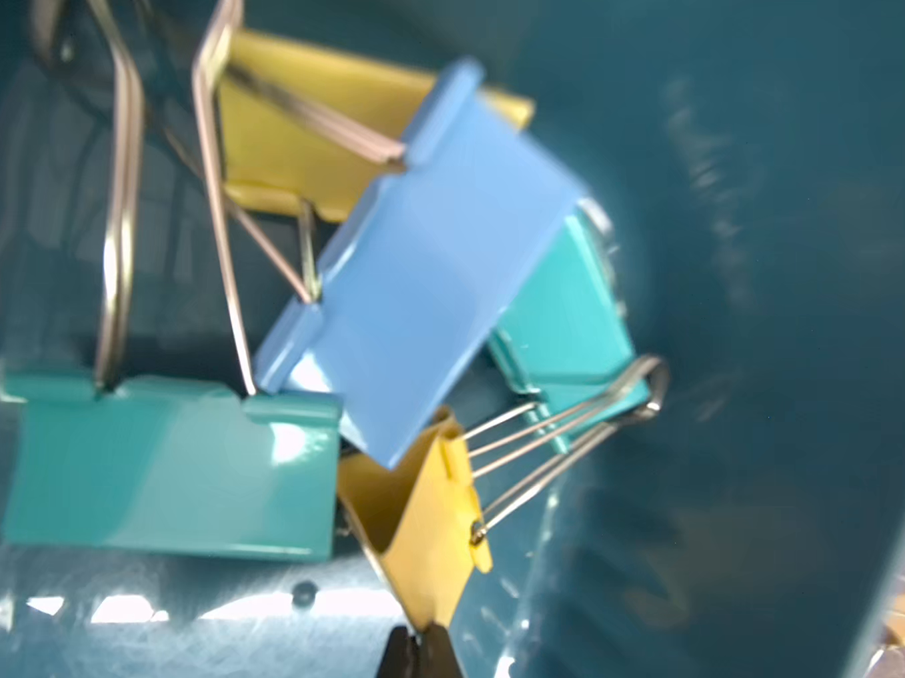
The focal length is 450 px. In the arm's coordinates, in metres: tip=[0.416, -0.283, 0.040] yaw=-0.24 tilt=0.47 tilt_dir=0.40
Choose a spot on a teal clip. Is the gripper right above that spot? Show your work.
Teal clip: at (173, 466)
Going straight down, the gripper lands at: (395, 604)
Offset right in the picture ≈ -0.043 m
Offset up in the picture ≈ 0.042 m
Picture right, in the arm's axes = (cos(yaw), sin(yaw)) = (cos(-0.24), sin(-0.24)) = (0.971, -0.238)
Picture up, in the arm's axes = (-sin(yaw), cos(yaw)) = (0.238, 0.971)
Move = offset right · picture right + offset up · picture up = -0.043 · (0.971, -0.238) + 0.042 · (0.238, 0.971) = (-0.032, 0.051) m
Target = tip + move = (0.416, -0.283) + (-0.032, 0.051) = (0.384, -0.232) m
Length of the move = √((-0.032)² + 0.051²) = 0.060 m
Lined up (within 0.02 m)? 0.060 ≥ 0.02, so no
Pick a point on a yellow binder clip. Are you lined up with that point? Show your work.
Yellow binder clip: at (421, 563)
Going straight down, the gripper lands at: (395, 604)
Offset right in the picture ≈ 0.000 m
Offset up in the picture ≈ 0.018 m
Picture right, in the arm's axes = (cos(yaw), sin(yaw)) = (cos(-0.24), sin(-0.24)) = (0.971, -0.238)
Picture up, in the arm's axes = (-sin(yaw), cos(yaw)) = (0.238, 0.971)
Move = offset right · picture right + offset up · picture up = 0.000 · (0.971, -0.238) + 0.018 · (0.238, 0.971) = (0.004, 0.017) m
Target = tip + move = (0.416, -0.283) + (0.004, 0.017) = (0.420, -0.266) m
Length of the move = √(0.004² + 0.017²) = 0.017 m
Lined up (within 0.02 m)? 0.017 < 0.02, so yes
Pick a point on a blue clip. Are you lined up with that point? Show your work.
Blue clip: at (430, 257)
Going straight down, the gripper lands at: (395, 604)
Offset right in the picture ≈ -0.002 m
Offset up in the picture ≈ 0.074 m
Picture right, in the arm's axes = (cos(yaw), sin(yaw)) = (cos(-0.24), sin(-0.24)) = (0.971, -0.238)
Picture up, in the arm's axes = (-sin(yaw), cos(yaw)) = (0.238, 0.971)
Move = offset right · picture right + offset up · picture up = -0.002 · (0.971, -0.238) + 0.074 · (0.238, 0.971) = (0.016, 0.072) m
Target = tip + move = (0.416, -0.283) + (0.016, 0.072) = (0.432, -0.211) m
Length of the move = √(0.016² + 0.072²) = 0.074 m
Lined up (within 0.02 m)? 0.074 ≥ 0.02, so no
